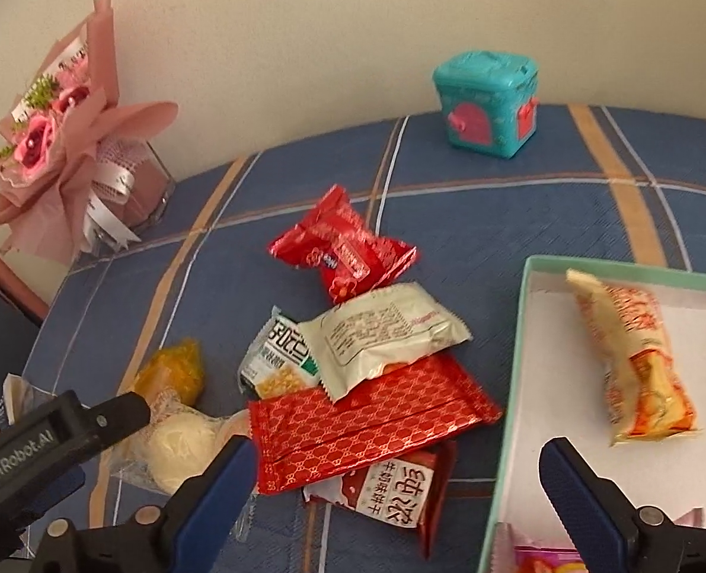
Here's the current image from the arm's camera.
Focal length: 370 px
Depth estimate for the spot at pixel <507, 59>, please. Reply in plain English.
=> Measured from the camera, the spot at pixel <507, 59> is 257 mm away.
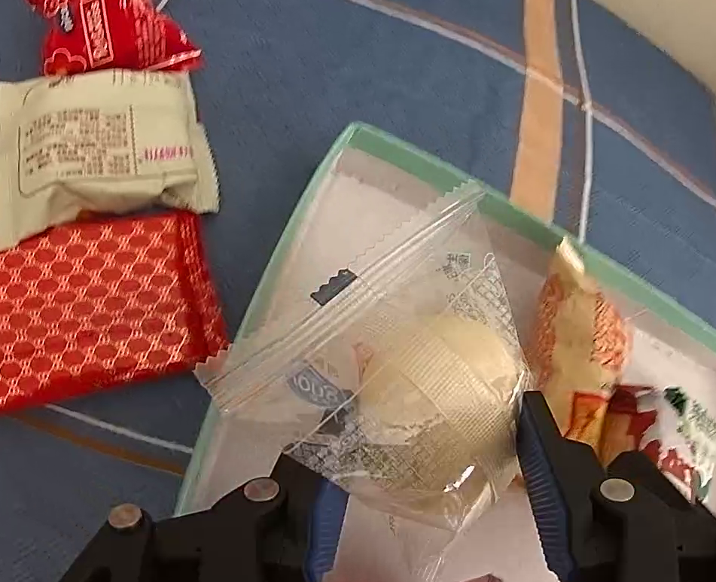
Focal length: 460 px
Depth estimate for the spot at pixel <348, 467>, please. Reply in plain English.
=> Measured from the camera, the spot at pixel <348, 467> is 92 mm away.
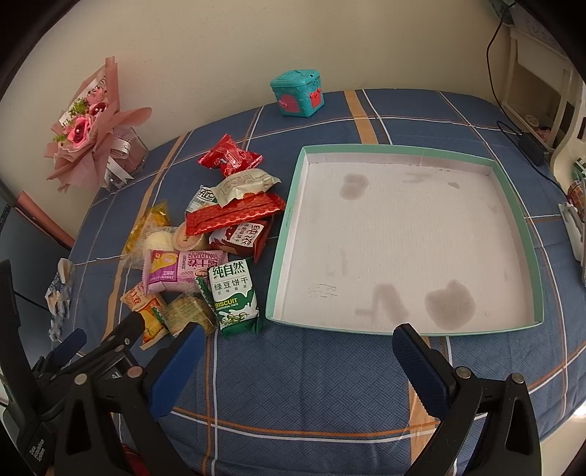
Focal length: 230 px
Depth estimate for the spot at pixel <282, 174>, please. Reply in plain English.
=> Measured from the camera, the spot at pixel <282, 174> is 308 mm away.
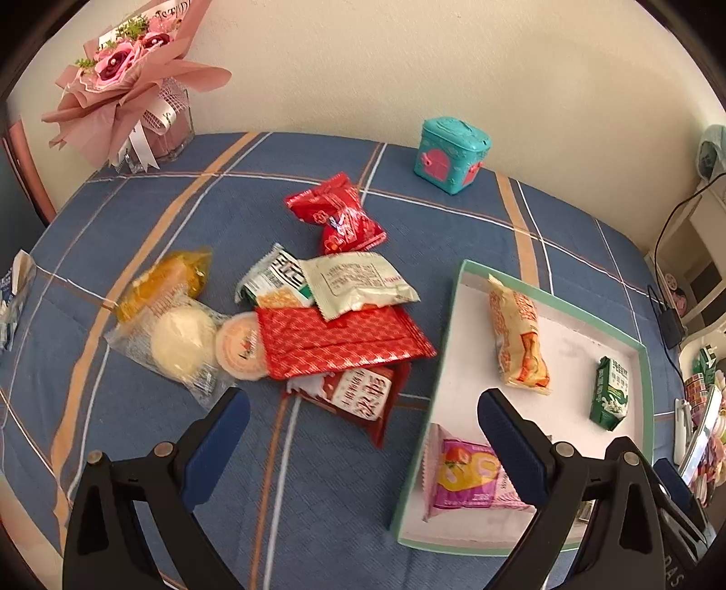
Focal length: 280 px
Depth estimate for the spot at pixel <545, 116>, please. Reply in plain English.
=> Measured from the camera, the spot at pixel <545, 116> is 305 mm away.
